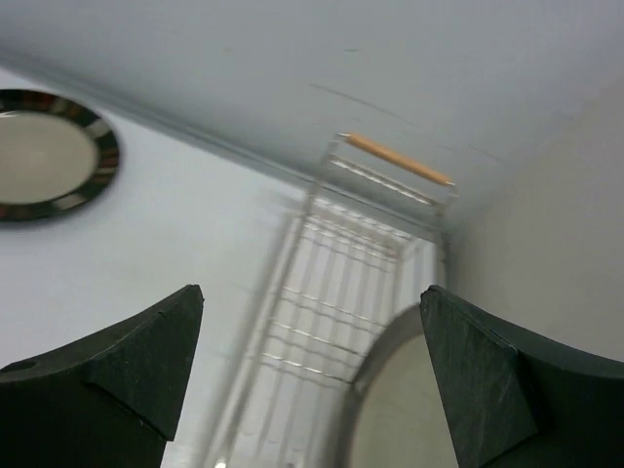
Question: For this image, determine the depth of the point at (15, 347). In cm, please.
Answer: approx. 38.2 cm

Question: distance from camera to the point at (554, 361)? In cm, please.
Answer: approx. 7.5 cm

Question: What's the camera depth reading for the point at (354, 108)? In cm, please.
Answer: approx. 60.1 cm

Question: From where the camera sits, does the point at (331, 311) lie nearer than the point at (192, 137)?
Answer: yes

Question: How far back from the lens is the point at (383, 141)? In cm, please.
Answer: approx. 63.6 cm

Question: depth of the point at (600, 239)
In cm, please.
Answer: approx. 43.7 cm

